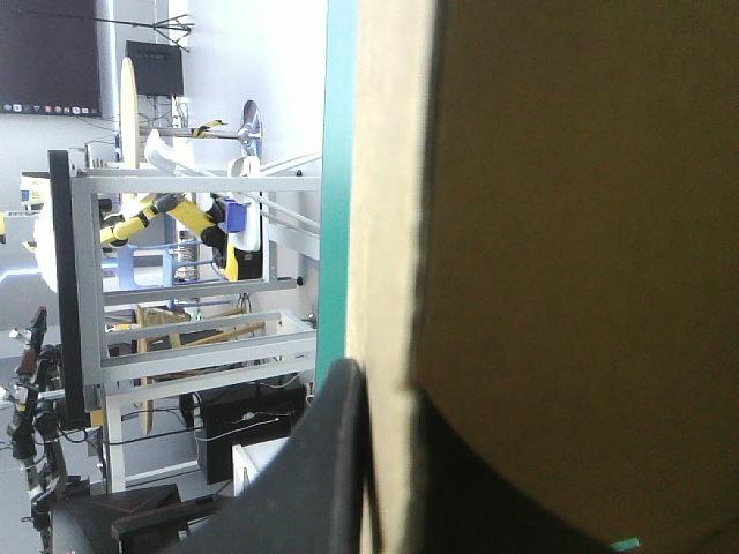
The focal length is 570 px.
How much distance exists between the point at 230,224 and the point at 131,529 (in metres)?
1.634

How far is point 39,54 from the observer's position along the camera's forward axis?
3.838m

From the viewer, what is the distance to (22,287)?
372.2 cm

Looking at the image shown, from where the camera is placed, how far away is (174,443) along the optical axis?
8.674 ft

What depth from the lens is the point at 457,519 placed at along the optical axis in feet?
0.209

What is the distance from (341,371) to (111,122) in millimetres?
4470

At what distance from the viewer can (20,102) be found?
150.59 inches

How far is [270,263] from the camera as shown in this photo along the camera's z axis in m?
3.064

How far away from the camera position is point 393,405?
0.296 feet

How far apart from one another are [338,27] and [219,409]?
2318mm

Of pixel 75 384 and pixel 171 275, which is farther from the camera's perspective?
pixel 171 275

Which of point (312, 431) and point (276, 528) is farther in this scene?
point (312, 431)

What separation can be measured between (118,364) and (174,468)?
3.344 feet

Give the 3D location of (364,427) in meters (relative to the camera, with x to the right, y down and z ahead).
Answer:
(0.000, 0.030, 0.096)

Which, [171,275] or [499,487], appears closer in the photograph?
[499,487]

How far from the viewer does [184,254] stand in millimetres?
3724

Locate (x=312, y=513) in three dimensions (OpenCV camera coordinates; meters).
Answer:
(-0.006, 0.030, 0.066)
